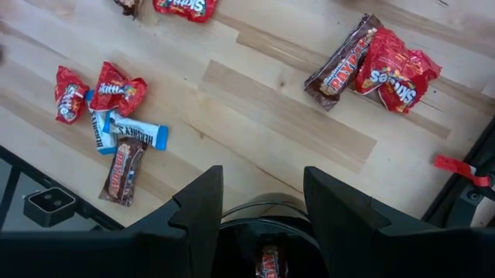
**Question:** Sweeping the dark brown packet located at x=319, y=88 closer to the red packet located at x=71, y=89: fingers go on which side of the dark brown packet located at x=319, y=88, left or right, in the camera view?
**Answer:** Right

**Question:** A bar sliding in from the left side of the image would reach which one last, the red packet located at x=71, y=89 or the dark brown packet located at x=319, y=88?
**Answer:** The dark brown packet

